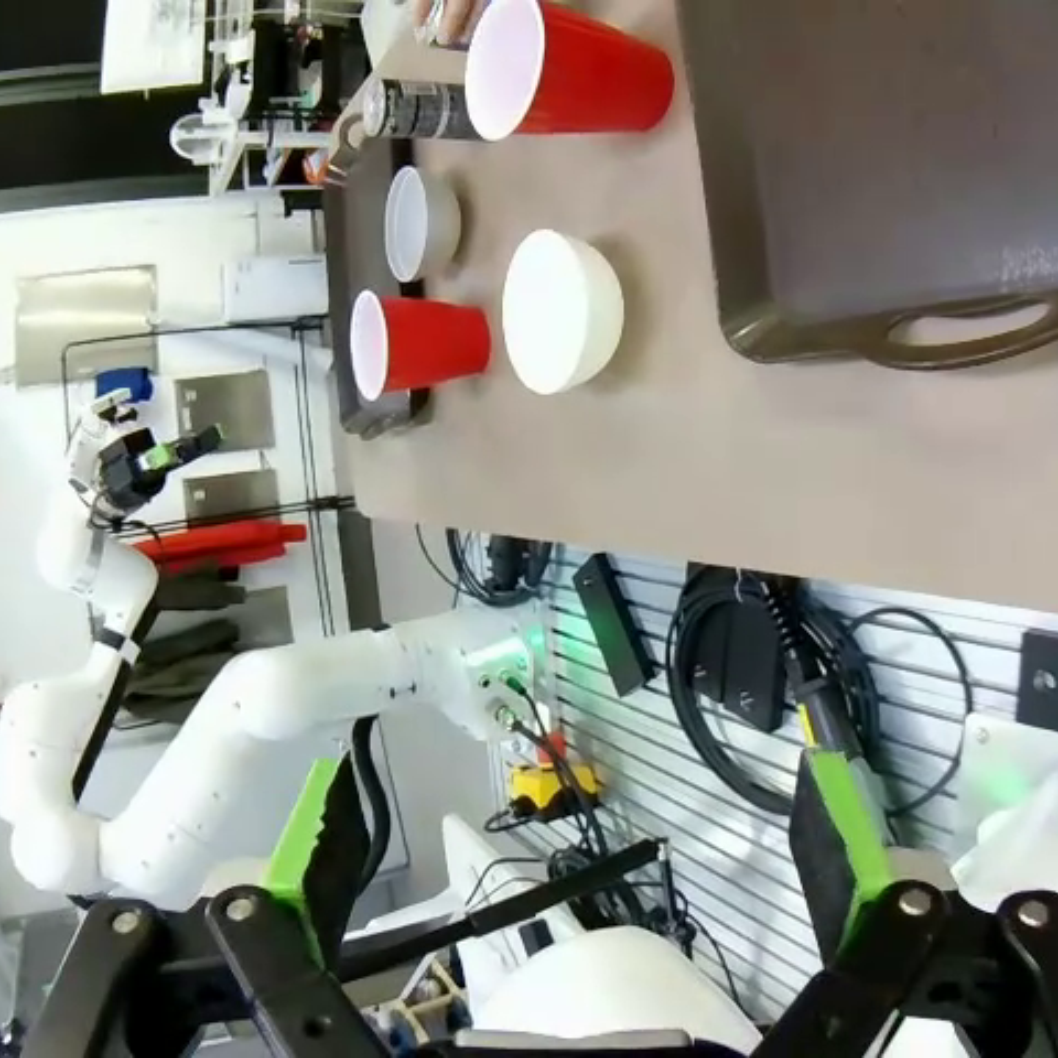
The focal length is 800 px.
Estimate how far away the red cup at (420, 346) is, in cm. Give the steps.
True size ~ 7.7 cm
Opposite edges: (420, 300), (420, 386)
Size in the image = 386 - 300 = 86 px
Distance = focal length * true size / size in the image = 800 * 7.7 / 86 = 71.6 cm
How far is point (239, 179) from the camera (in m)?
3.239
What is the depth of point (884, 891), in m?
0.094
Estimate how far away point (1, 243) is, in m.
3.435
